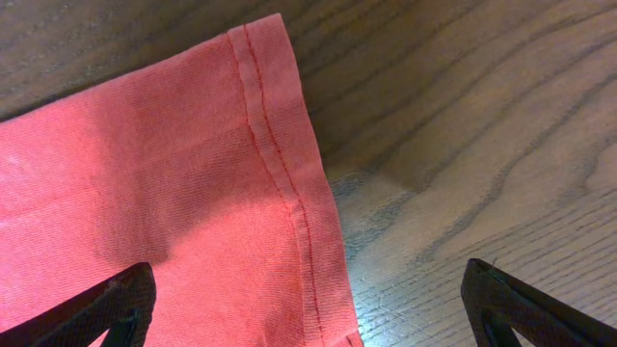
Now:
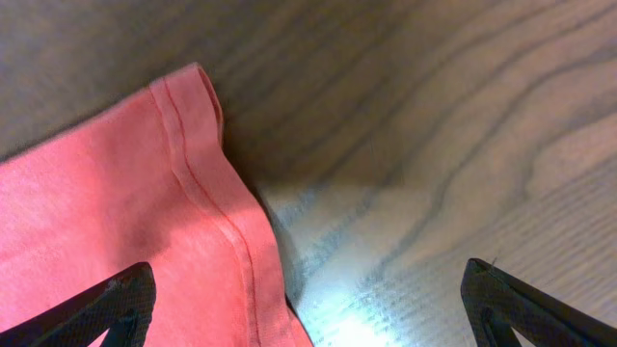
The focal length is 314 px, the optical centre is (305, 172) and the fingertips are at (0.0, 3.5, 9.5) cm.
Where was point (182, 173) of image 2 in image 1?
[258, 126]
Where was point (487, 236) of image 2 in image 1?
[541, 227]
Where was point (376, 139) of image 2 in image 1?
[445, 116]
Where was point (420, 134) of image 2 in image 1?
[490, 116]
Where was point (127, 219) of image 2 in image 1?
[190, 170]
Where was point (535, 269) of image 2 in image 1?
[584, 265]
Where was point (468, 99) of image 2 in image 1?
[542, 85]
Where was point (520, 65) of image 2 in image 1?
[602, 54]
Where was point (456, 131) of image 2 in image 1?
[526, 117]
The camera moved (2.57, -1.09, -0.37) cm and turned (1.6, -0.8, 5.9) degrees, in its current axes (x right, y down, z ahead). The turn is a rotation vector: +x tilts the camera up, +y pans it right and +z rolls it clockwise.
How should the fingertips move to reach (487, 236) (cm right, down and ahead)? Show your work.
Match in image 1: (541, 227)
Lens distortion: small
Without the rotation = (541, 227) rotated by (-1.6, 0.8, -5.9) degrees = (554, 212)
Shift in x = 554 − 487 = 67 px
Pixels from centre = 554 − 305 = 249 px
Depth = (focal length × move right − pixels from centre × move ahead) ÷ shift = (314 × 2.57 − 249 × (-0.37)) ÷ 67 = (806.98 − (-92.13)) ÷ 67 = 899.11 ÷ 67 = 13.4 cm
Right of the camera = (x − centre x) × depth ÷ focal length = (487 − 305) × 13.4 ÷ 314 = 7.8 cm
Down from the camera = (y − centre y) × depth ÷ focal length = (236 − 172) × 13.4 ÷ 314 = 2.7 cm
From the fingertips = (right, down, depth) − fingertips = (7.8, 2.7, 13.4) − (0.0, 3.5, 9.5) = (7.8, -0.8, 3.9) cm
Between the fingers? no
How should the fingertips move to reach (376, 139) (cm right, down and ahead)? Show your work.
Match in image 1: (445, 116)
Lens distortion: small
Without the rotation = (445, 116) rotated by (-1.6, 0.8, -5.9) degrees = (443, 110)
Shift in x = 443 − 376 = 67 px
Pixels from centre = 443 − 305 = 138 px
Depth = (focal length × move right − pixels from centre × move ahead) ÷ shift = (314 × 2.57 − 138 × (-0.37)) ÷ 67 = (806.98 − (-51.06)) ÷ 67 = 858.04 ÷ 67 = 12.8 cm
Right of the camera = (x − centre x) × depth ÷ focal length = (376 − 305) × 12.8 ÷ 314 = 2.9 cm
Down from the camera = (y − centre y) × depth ÷ focal length = (139 − 172) × 12.8 ÷ 314 = -1.3 cm
From the fingertips = (right, down, depth) − fingertips = (2.9, -1.3, 12.8) − (0.0, 3.5, 9.5) = (2.9, -4.8, 3.3) cm
Between the fingers? no
